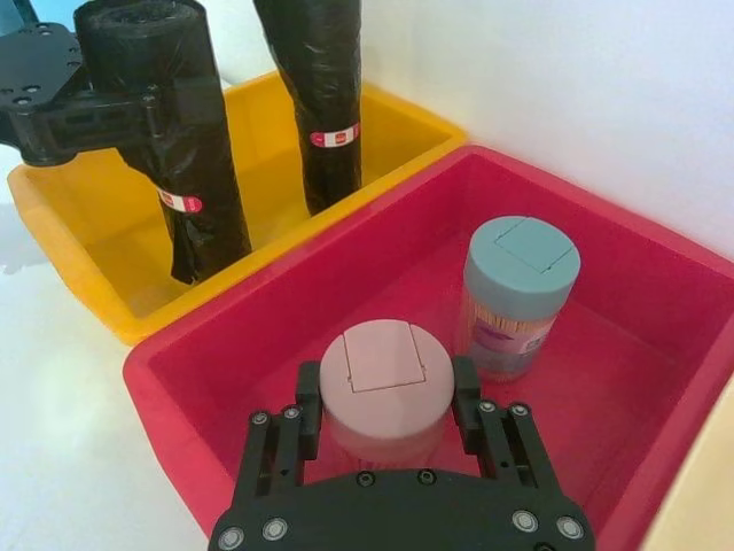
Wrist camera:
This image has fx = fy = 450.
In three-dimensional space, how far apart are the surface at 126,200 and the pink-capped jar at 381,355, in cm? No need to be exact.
26 centimetres
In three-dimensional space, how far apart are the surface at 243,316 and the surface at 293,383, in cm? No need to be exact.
6 centimetres
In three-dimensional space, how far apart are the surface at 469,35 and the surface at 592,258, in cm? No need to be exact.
15 centimetres
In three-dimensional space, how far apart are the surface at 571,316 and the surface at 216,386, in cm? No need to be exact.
21 centimetres
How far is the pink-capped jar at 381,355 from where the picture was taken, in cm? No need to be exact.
16 centimetres
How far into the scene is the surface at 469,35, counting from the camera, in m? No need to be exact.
0.27 metres
